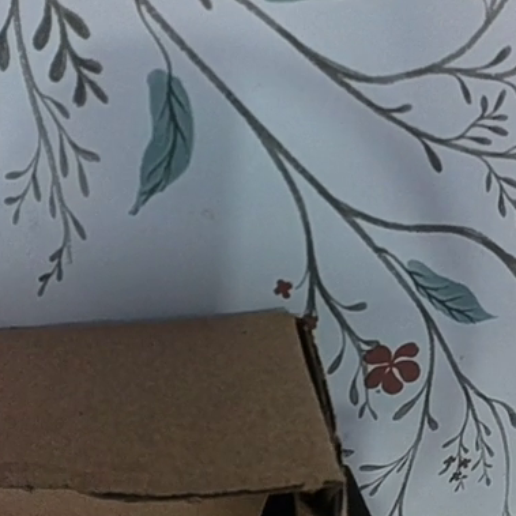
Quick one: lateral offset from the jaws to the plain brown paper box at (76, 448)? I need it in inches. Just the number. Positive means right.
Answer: -1.4
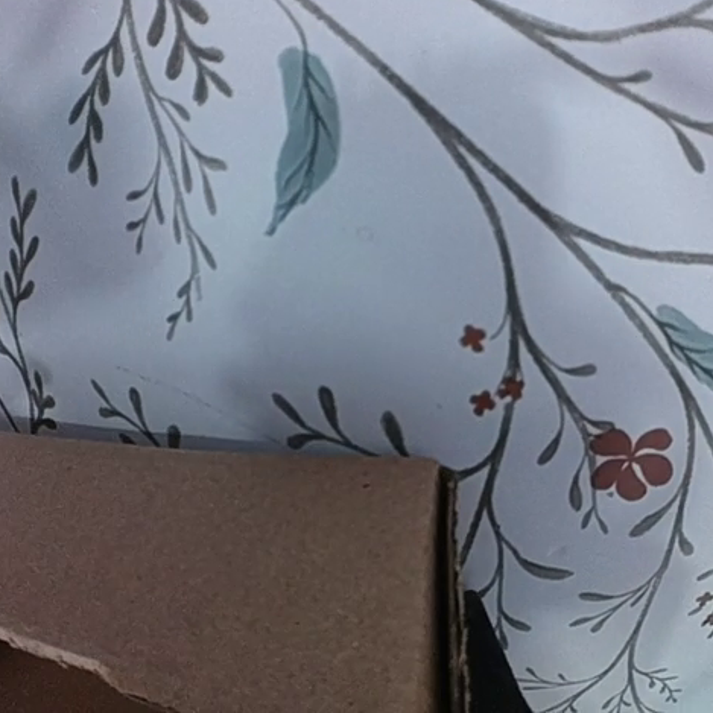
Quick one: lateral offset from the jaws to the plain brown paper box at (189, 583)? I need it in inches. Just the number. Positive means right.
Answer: -1.2
